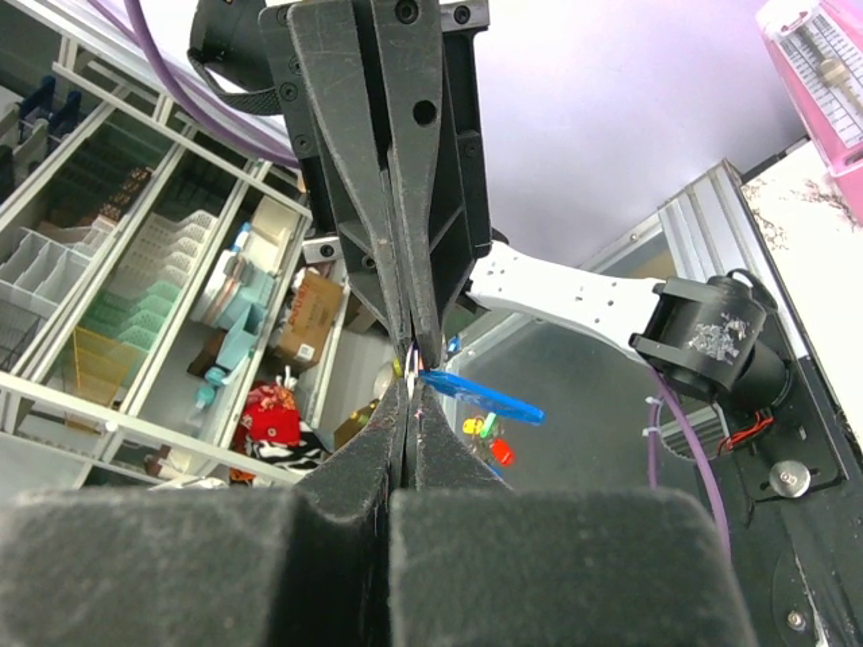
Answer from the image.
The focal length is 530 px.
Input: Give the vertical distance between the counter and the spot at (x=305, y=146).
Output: About 44.1 cm
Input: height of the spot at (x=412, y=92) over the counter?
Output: About 42.4 cm
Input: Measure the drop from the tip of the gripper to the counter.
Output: About 39.1 cm
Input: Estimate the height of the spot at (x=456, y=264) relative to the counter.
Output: About 37.3 cm
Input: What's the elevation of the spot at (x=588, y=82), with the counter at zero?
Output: About 19.7 cm
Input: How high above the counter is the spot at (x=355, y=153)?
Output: About 43.0 cm
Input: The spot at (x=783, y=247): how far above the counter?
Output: About 0.0 cm
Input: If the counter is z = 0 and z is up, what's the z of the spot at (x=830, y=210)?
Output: About 0.0 cm
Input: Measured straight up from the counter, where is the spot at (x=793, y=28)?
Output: About 19.1 cm
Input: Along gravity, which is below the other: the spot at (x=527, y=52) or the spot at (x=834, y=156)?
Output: The spot at (x=834, y=156)
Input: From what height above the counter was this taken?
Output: About 45.8 cm
